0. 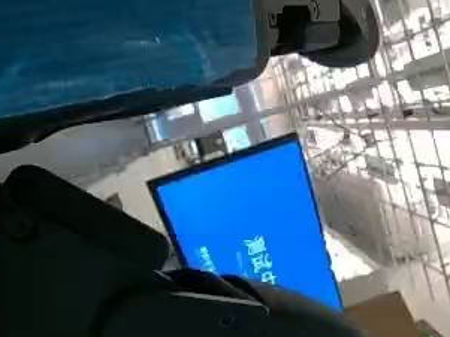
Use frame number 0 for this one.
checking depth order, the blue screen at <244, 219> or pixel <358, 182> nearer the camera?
the blue screen at <244, 219>

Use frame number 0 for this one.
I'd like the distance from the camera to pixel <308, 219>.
approximately 1.36 m

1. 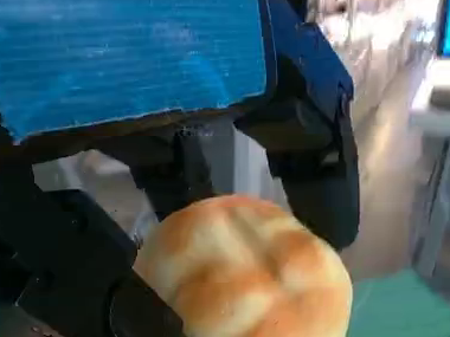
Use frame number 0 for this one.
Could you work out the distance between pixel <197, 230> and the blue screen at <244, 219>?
approximately 0.11 m

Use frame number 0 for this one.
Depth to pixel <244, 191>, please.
approximately 1.33 m

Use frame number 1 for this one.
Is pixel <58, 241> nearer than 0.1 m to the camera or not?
yes

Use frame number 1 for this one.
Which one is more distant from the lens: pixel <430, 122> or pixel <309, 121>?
pixel <430, 122>

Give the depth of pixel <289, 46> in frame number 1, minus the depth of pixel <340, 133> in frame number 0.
-6.29 m

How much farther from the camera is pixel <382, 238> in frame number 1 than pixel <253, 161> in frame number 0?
0.53 m

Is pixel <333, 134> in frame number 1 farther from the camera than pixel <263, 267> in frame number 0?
no

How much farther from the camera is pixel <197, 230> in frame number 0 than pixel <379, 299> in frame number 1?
0.88 m

